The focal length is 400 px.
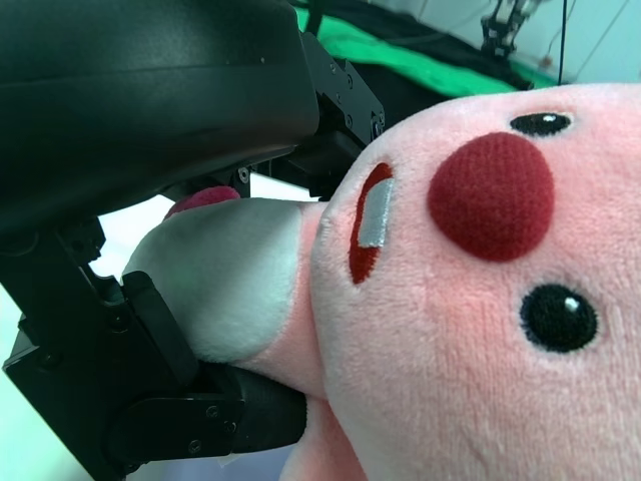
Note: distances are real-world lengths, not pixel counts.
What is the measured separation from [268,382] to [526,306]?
0.058 m

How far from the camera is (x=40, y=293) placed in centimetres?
6.9

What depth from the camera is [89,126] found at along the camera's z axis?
0.057m

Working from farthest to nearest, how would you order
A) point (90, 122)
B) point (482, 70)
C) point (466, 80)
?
point (482, 70), point (466, 80), point (90, 122)

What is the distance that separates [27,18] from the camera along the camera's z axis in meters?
0.051

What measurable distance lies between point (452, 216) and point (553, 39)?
1.854 m

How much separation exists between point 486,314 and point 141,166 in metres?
0.060

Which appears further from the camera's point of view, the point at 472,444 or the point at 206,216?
the point at 206,216

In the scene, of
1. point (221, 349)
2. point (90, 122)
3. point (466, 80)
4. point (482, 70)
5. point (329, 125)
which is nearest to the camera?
point (90, 122)

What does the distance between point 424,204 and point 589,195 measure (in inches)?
1.03

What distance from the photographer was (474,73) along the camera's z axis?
87.1 centimetres

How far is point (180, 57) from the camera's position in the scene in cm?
6.4

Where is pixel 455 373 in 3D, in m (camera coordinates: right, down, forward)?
(0.021, 0.022, 0.064)

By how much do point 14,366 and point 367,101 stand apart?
0.376 feet

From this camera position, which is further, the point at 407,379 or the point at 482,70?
the point at 482,70

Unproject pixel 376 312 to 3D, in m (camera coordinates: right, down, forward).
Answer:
(0.009, 0.013, 0.074)

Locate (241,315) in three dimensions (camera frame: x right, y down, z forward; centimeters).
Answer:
(-1.8, 1.6, 8.6)

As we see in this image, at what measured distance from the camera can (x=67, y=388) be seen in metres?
0.075

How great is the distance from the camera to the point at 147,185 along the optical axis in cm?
6.6

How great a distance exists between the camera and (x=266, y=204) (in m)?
0.095

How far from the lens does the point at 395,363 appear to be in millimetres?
70

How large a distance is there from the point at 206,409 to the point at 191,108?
0.060 meters

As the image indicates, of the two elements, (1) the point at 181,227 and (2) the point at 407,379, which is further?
(1) the point at 181,227
